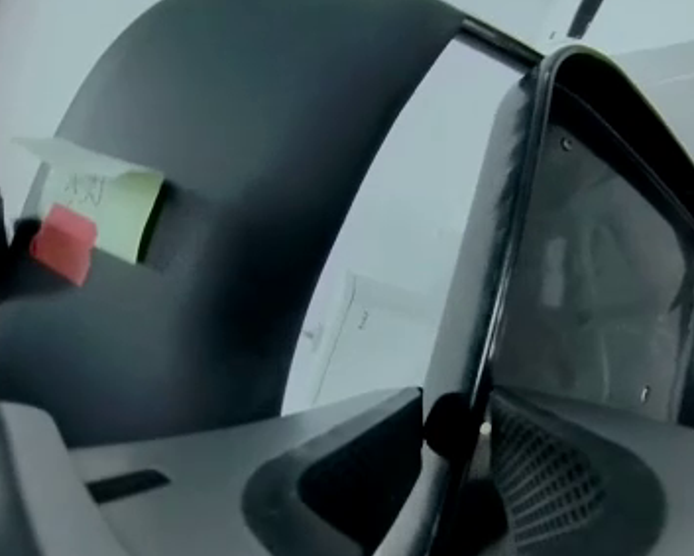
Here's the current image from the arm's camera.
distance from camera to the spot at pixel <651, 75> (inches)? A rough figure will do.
Roughly 10 inches.
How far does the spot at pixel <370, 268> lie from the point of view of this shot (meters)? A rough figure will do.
It's 1.05 meters away.
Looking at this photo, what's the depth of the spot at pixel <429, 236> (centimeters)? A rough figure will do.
It's 98 centimeters away.
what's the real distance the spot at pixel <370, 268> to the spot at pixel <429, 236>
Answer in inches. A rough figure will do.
I'd say 9 inches.
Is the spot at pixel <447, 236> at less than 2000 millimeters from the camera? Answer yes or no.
Yes.
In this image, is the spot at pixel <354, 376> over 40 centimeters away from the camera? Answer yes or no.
Yes.
